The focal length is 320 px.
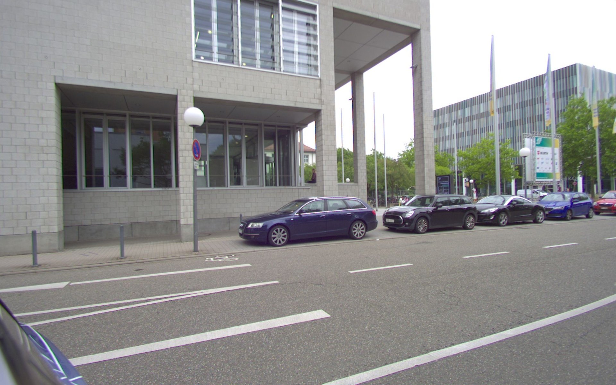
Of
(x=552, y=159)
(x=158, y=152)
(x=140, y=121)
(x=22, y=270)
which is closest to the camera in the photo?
(x=22, y=270)

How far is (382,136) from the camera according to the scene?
34.7 meters

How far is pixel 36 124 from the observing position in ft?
29.5

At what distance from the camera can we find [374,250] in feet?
30.6

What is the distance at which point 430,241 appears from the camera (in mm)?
10908

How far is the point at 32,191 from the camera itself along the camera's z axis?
8.94 metres

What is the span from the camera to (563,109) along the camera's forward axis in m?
40.9

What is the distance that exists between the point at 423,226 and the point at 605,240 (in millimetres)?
5343

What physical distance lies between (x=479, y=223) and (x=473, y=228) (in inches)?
22.1

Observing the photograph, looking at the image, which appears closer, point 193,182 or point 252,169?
point 193,182

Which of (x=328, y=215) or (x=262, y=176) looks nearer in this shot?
(x=328, y=215)

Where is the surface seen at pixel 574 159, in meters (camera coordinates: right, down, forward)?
(31.84, -3.62, 37.60)

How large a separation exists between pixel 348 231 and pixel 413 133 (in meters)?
7.45

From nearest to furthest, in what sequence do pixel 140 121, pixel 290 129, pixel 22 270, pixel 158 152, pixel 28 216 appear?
1. pixel 22 270
2. pixel 28 216
3. pixel 140 121
4. pixel 290 129
5. pixel 158 152

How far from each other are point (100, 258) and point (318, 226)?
6.26m

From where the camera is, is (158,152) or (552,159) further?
(552,159)

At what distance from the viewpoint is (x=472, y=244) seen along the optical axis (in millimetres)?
9799

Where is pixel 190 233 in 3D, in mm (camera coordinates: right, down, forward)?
(-3734, 1356, 10583)

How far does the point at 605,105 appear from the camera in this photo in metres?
38.5

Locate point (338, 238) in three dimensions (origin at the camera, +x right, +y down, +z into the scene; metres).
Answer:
(1.16, 1.48, 10.39)

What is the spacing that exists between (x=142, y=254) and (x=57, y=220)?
8.63 ft

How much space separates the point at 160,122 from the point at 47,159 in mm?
4711

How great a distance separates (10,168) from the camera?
8740 mm
